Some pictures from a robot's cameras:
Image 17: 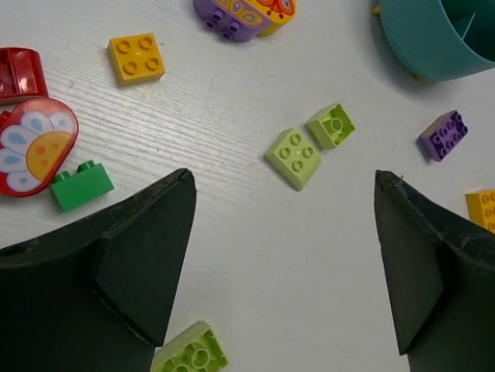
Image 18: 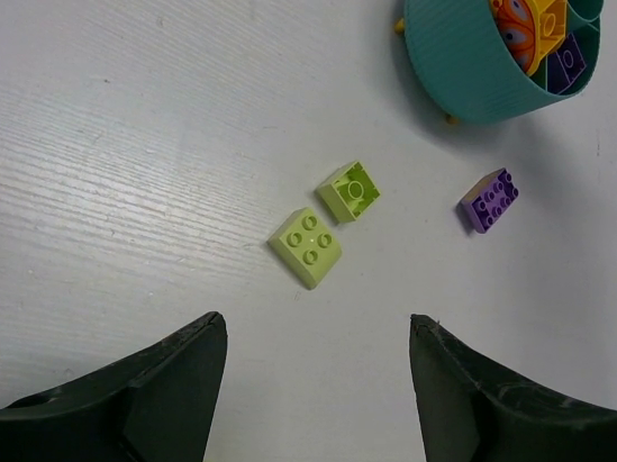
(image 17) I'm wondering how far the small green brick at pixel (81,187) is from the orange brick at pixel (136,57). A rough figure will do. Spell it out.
four inches
